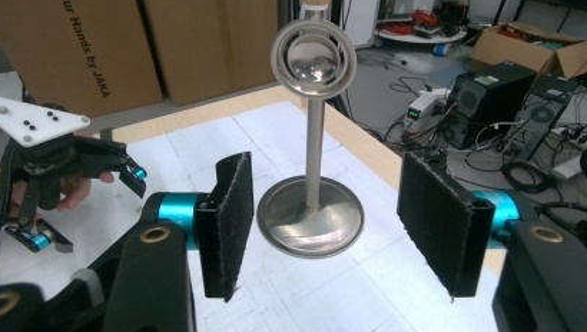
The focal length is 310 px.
Of the stand at (x=315, y=156) and the surface at (x=285, y=59), which one is farther from the camera? Answer in a sentence. When the surface at (x=285, y=59) and the stand at (x=315, y=156) are compared by camera distance, the farther is the stand at (x=315, y=156).
Give me the depth of the surface at (x=52, y=59). Roughly is fine. Answer in a sentence. Seen from the camera, the surface at (x=52, y=59) lies at a depth of 1.5 metres.
What's the distance from my viewpoint to the surface at (x=583, y=112)? Roughly is fine. Answer in a sentence. The distance from the camera to the surface at (x=583, y=112) comes out to 1.9 metres.
How far does the surface at (x=357, y=35) lie from the point of view of this shot? Roughly is fine. Answer in a sentence. From where the picture was taken, the surface at (x=357, y=35) is about 2.5 metres away.
Could you work out the distance between the stand at (x=315, y=156) and the surface at (x=357, y=35)? Roughly is fine. Answer in a sentence. From the stand at (x=315, y=156) to the surface at (x=357, y=35) it is 2.4 metres.
Which lies at a shorter distance from the camera: the surface at (x=393, y=285) or the surface at (x=394, y=145)? Answer in a sentence. Comparing the surface at (x=393, y=285) and the surface at (x=394, y=145), the smaller distance from the camera belongs to the surface at (x=393, y=285).
